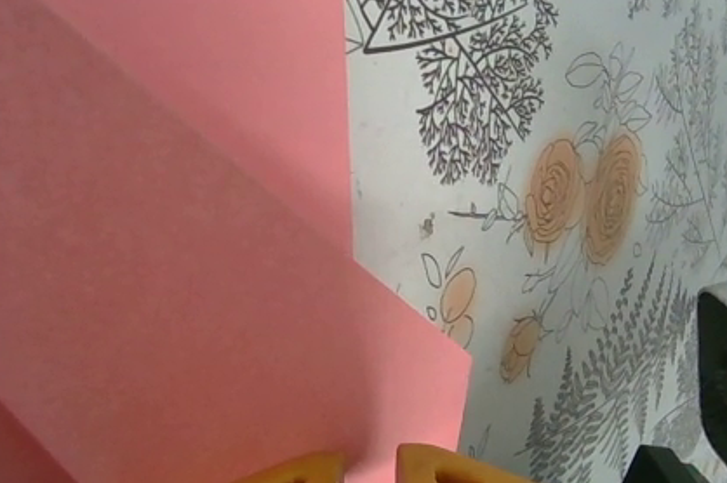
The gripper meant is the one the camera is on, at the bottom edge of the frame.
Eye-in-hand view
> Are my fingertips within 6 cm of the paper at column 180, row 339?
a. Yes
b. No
a. Yes
